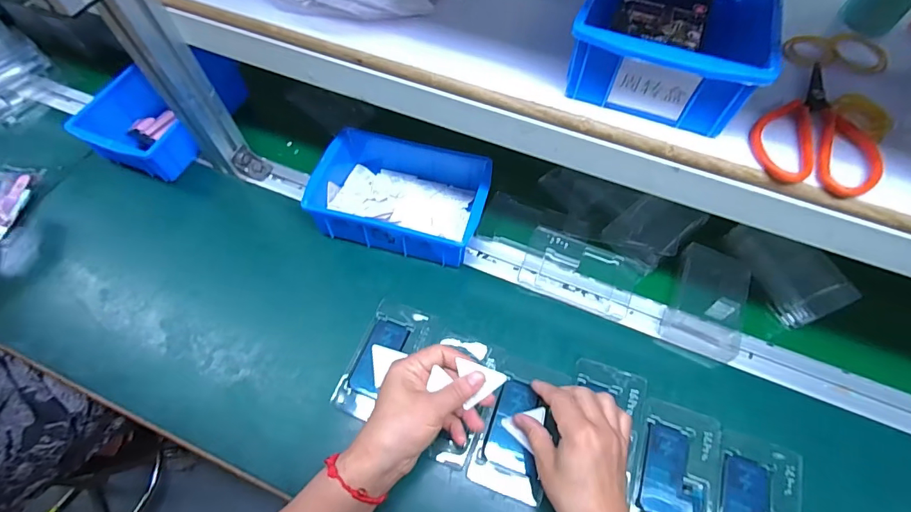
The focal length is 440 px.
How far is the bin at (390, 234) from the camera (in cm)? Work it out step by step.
Edges: (310, 176), (481, 217)
Real size ≈ 22.2 cm
Size in pixels = √((481 − 310)² + (217 − 176)²) = 176 px
Distance from the camera = focal length × real size / size in pixels = 440 × 22.2 / 176 = 55.5 cm
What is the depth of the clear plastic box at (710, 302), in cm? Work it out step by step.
Edges: (726, 254), (695, 353)
Real size ≈ 12.0 cm
Size in pixels = √((726 − 695)² + (353 − 254)²) = 104 px
Distance from the camera = focal length × real size / size in pixels = 440 × 12.0 / 104 = 50.8 cm
